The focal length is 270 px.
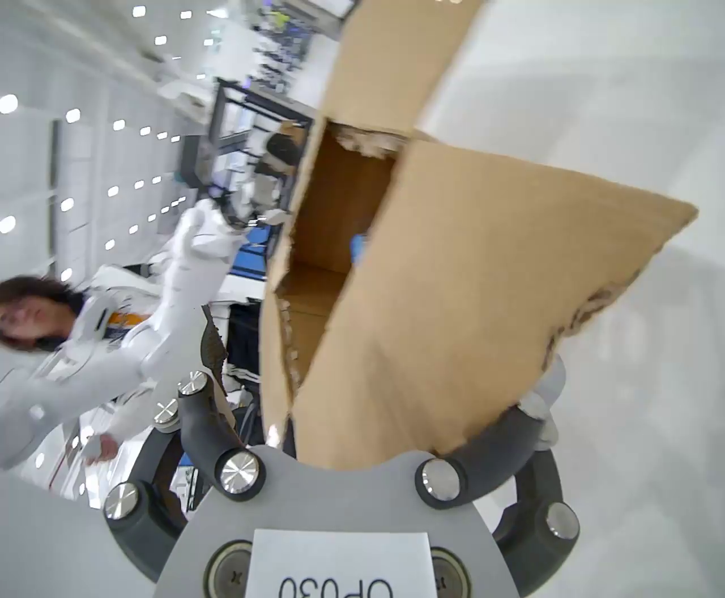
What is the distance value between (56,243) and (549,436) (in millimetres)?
4663

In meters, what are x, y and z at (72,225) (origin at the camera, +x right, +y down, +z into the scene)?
(-3.399, -0.817, 3.286)

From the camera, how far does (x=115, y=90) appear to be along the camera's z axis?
3.402 m

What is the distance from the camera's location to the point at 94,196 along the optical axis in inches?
140.37

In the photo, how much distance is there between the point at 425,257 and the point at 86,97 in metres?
4.750

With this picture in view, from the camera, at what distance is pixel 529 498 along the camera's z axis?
66 mm

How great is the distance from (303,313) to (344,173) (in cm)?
21.2

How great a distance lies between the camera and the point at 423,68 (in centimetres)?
14.3

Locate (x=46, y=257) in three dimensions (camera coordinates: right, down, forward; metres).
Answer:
(-3.448, -0.380, 3.018)

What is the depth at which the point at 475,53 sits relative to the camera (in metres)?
0.338

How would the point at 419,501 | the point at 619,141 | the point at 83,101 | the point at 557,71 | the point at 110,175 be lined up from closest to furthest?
the point at 419,501 → the point at 619,141 → the point at 557,71 → the point at 83,101 → the point at 110,175

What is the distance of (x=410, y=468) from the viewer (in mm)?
60

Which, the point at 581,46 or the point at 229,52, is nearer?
the point at 581,46

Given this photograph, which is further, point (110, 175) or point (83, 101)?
point (110, 175)

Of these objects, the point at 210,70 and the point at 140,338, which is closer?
the point at 140,338

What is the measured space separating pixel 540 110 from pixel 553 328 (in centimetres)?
27.6

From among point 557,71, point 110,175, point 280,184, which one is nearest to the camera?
point 557,71

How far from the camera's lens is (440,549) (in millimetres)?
49

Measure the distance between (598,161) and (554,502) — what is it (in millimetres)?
247

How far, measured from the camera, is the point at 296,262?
46.5cm

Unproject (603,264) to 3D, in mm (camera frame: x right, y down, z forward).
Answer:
(74, -8, 73)

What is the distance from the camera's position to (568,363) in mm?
195

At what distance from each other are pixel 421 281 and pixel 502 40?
37.1cm
